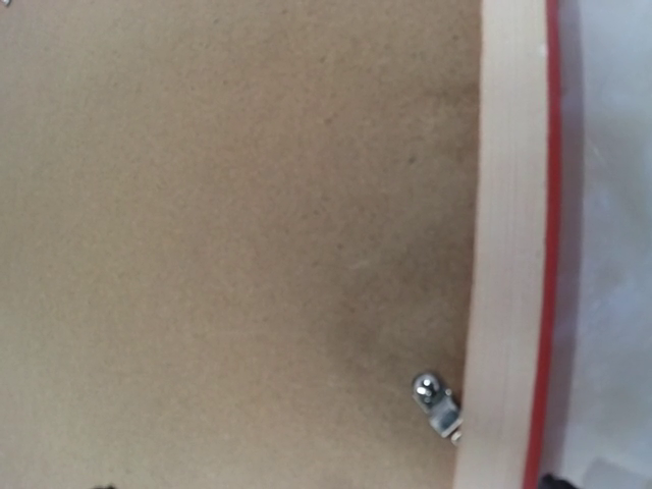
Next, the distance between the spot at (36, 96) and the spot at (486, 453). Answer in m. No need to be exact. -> 0.26
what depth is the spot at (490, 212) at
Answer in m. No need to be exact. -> 0.11
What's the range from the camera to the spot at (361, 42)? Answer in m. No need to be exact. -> 0.14
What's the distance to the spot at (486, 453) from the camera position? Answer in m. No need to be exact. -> 0.11
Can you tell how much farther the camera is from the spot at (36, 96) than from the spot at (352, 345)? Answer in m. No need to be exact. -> 0.11
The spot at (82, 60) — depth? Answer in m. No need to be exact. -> 0.22
